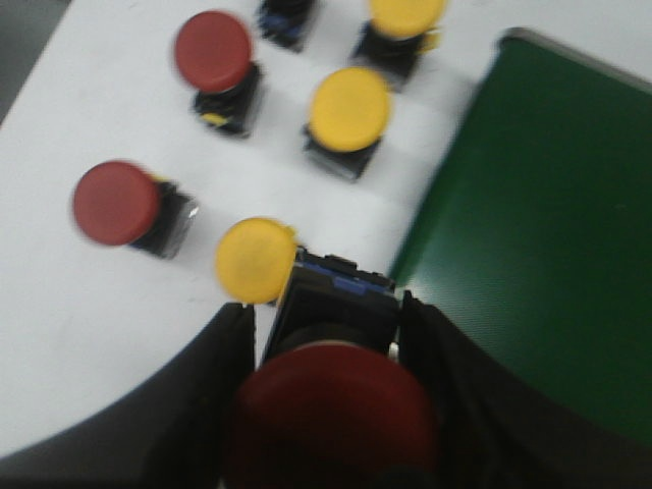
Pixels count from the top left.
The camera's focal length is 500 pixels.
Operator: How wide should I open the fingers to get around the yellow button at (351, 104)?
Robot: around 3.6 centimeters
